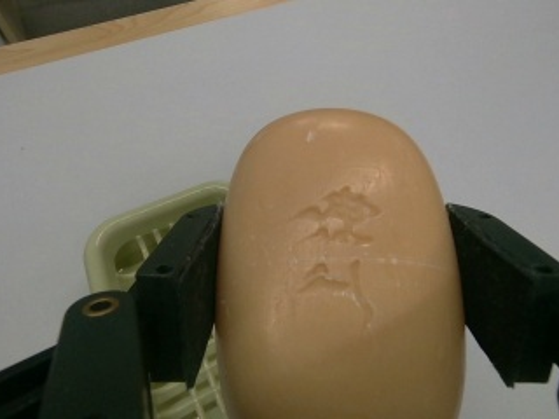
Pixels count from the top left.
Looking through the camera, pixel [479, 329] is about 7.9 cm away.
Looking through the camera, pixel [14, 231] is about 22.3 cm away.
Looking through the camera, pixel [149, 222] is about 19.4 cm away.
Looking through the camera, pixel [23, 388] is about 6.3 cm away.
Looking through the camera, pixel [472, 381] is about 17.6 cm away.
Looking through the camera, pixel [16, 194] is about 23.7 cm away.
